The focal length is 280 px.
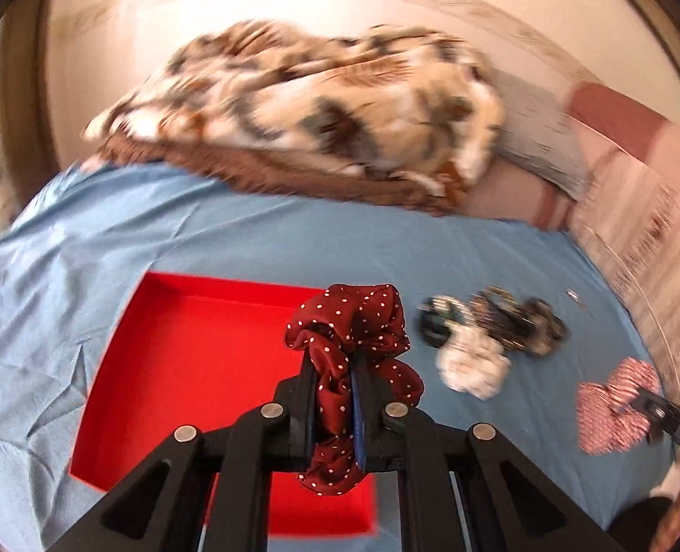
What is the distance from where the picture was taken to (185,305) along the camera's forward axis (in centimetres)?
28.1

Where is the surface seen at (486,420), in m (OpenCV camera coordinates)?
(0.156, 0.153, 0.244)

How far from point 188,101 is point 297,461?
0.613 metres

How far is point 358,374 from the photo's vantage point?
94mm

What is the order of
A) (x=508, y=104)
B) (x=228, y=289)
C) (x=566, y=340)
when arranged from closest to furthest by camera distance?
(x=228, y=289)
(x=566, y=340)
(x=508, y=104)

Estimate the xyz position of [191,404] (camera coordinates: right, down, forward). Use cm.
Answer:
(-13.0, 11.3, 20.6)

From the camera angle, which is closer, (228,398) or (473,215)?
(228,398)

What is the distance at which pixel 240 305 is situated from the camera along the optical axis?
0.978 feet

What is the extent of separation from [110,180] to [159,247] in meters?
0.253

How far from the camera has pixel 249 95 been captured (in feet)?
1.374

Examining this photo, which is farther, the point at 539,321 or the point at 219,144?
the point at 219,144

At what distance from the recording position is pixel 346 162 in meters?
0.468

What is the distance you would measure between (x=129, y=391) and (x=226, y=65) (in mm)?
657

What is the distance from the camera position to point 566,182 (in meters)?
0.524

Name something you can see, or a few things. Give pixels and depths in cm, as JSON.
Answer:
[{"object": "dark red polka-dot scrunchie", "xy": [353, 329], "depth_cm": 10.8}, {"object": "red tray", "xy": [189, 355], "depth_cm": 24.1}]

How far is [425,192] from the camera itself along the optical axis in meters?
0.528

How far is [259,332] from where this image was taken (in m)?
0.279

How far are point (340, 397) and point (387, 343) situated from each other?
3.7 centimetres
